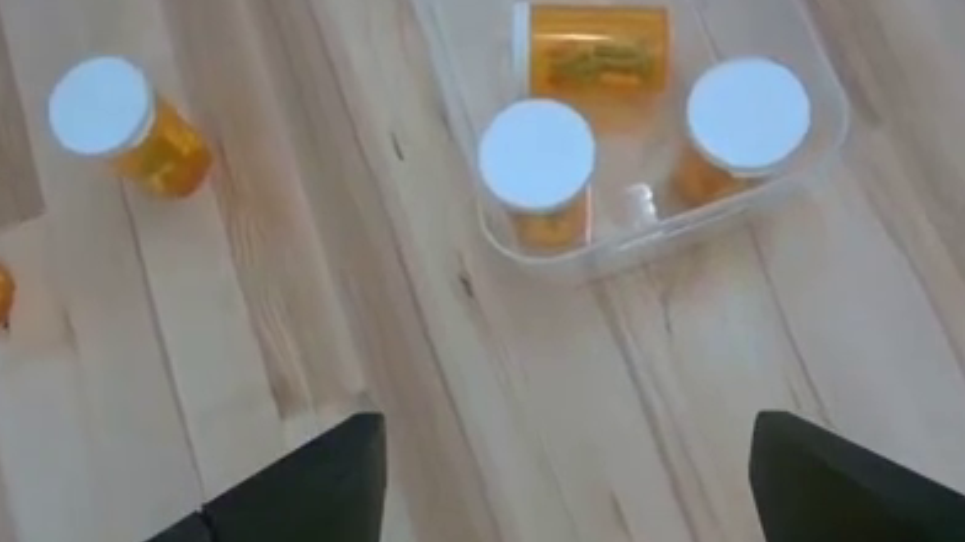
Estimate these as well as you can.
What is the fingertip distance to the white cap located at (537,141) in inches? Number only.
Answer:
8.4
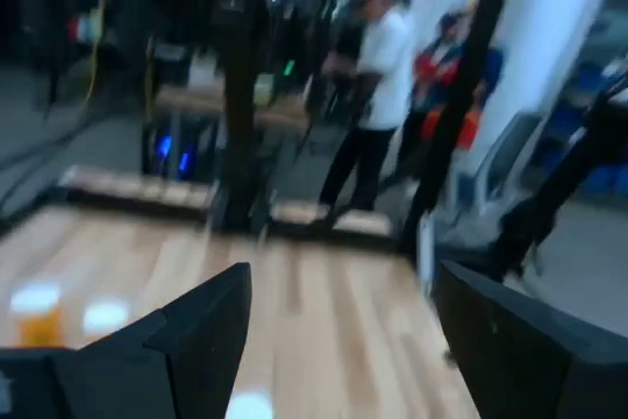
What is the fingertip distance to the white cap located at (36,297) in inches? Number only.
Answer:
17.2
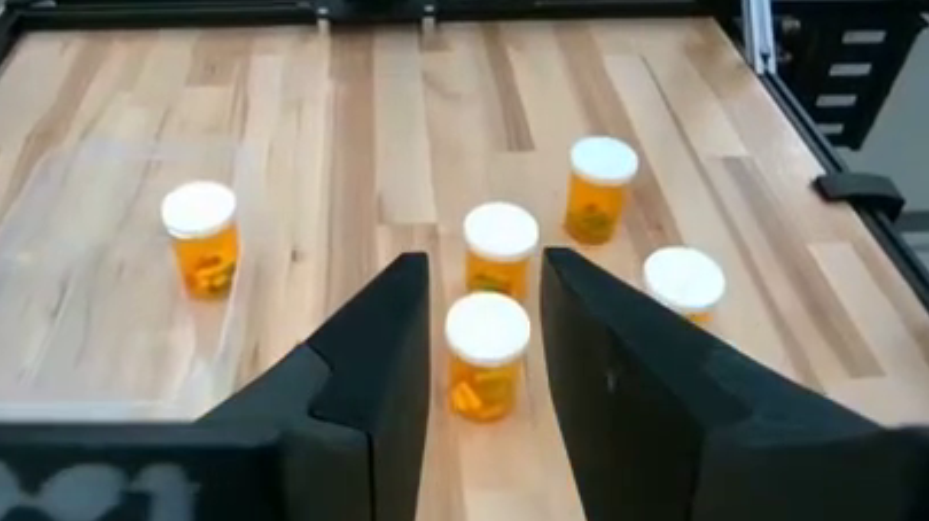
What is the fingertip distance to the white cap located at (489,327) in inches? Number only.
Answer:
11.7
